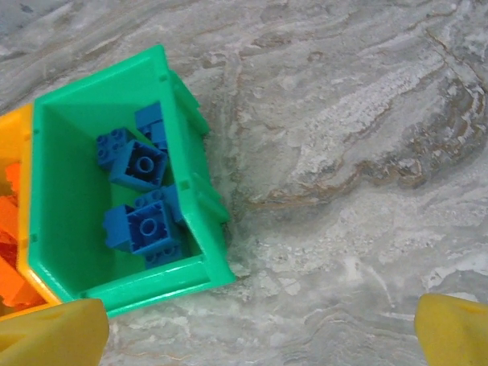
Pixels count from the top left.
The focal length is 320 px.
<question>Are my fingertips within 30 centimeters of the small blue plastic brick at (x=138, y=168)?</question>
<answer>Yep.</answer>
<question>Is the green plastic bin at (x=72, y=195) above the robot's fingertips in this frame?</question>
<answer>Yep.</answer>
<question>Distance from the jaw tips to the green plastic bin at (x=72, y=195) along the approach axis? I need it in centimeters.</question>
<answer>~16.3 centimeters.</answer>
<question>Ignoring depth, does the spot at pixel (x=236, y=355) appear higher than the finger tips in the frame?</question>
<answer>Nope.</answer>
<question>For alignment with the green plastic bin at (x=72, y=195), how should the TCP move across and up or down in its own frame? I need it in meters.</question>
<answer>0.153 meters left, 0.039 meters down.</answer>
